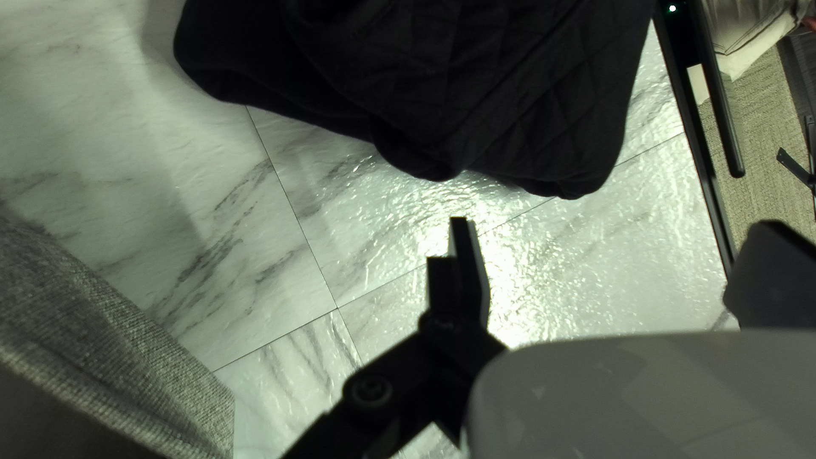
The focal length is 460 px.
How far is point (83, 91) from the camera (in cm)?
22.1
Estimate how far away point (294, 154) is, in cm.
25.9
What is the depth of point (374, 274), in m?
0.279
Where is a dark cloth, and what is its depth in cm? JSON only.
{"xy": [480, 85], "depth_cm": 19.8}
